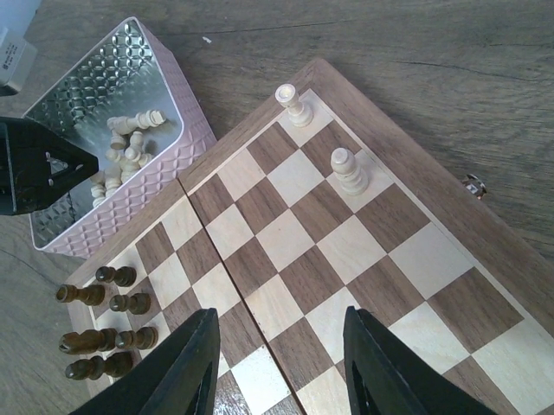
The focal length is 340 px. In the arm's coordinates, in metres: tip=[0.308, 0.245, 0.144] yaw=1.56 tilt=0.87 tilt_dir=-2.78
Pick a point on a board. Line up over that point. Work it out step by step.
Board: at (258, 238)
Going straight down, the gripper lands at: (356, 330)
Gap right in the picture: about -0.060 m
Gap up in the picture: about 0.058 m
Picture right, in the arm's axes = (cos(yaw), sin(yaw)) = (cos(1.56), sin(1.56)) = (0.011, 1.000)
Picture up, in the arm's axes = (-sin(yaw), cos(yaw)) = (-1.000, 0.011)
Move = gap right * picture right + gap up * picture up = -0.060 * (0.011, 1.000) + 0.058 * (-1.000, 0.011) = (-0.059, -0.059) m
Target = tip + move = (0.308, 0.245) + (-0.059, -0.059) = (0.249, 0.186) m
Length of the move = sqrt((-0.059)^2 + (-0.059)^2) = 0.083 m
Lined up already (within 0.02 m)? 0.083 >= 0.02, so no
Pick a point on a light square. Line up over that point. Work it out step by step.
Light square: at (428, 258)
Going straight down, the gripper lands at: (356, 330)
Gap right in the picture: about 0.042 m
Gap up in the picture: about 0.036 m
Picture right, in the arm's axes = (cos(yaw), sin(yaw)) = (cos(1.56), sin(1.56)) = (0.011, 1.000)
Picture up, in the arm's axes = (-sin(yaw), cos(yaw)) = (-1.000, 0.011)
Move = gap right * picture right + gap up * picture up = 0.042 * (0.011, 1.000) + 0.036 * (-1.000, 0.011) = (-0.036, 0.042) m
Target = tip + move = (0.308, 0.245) + (-0.036, 0.042) = (0.272, 0.287) m
Length of the move = sqrt((-0.036)^2 + 0.042^2) = 0.055 m
Lined up already (within 0.02 m)? 0.055 >= 0.02, so no
